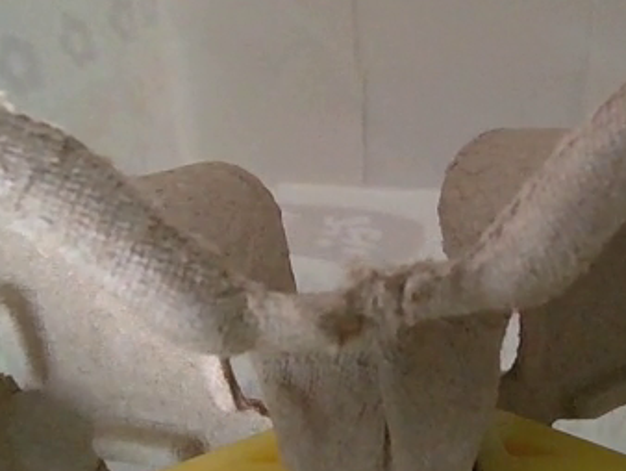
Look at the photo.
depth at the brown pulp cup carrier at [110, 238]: 61 mm.
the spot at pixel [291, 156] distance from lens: 281 mm.
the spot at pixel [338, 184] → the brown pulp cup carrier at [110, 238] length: 219 mm.
